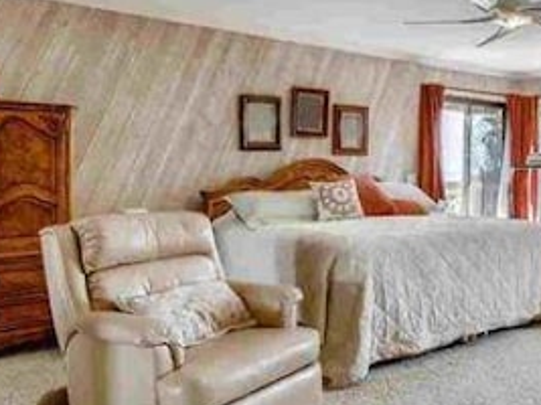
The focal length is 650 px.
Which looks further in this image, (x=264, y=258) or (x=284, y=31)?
(x=284, y=31)

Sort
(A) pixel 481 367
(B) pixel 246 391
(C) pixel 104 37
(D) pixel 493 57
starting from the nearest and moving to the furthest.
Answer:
(B) pixel 246 391
(A) pixel 481 367
(C) pixel 104 37
(D) pixel 493 57

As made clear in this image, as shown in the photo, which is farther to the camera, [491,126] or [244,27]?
[491,126]

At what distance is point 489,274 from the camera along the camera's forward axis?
4498 millimetres

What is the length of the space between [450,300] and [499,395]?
3.20 ft

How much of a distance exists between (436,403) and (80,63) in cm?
351

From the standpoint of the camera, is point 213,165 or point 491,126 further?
point 491,126

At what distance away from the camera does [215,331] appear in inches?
122

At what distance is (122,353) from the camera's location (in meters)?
2.74

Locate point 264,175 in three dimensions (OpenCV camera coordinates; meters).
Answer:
(-0.03, -0.25, 5.93)

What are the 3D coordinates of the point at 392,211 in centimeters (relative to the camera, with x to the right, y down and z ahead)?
(109, 8, 564)

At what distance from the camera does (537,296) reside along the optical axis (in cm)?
477

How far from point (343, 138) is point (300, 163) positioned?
0.66m

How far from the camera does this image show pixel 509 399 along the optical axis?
10.9 feet

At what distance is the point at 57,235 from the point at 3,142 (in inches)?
58.9

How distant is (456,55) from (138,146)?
3527 mm

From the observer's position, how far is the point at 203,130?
5.62 metres

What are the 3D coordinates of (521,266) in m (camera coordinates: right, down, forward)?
(1.90, 0.49, 4.68)

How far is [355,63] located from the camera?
651 centimetres

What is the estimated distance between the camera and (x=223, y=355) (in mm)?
2759

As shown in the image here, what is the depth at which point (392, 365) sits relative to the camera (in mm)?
4022

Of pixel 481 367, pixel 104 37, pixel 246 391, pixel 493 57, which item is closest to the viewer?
pixel 246 391

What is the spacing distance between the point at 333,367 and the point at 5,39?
3141mm
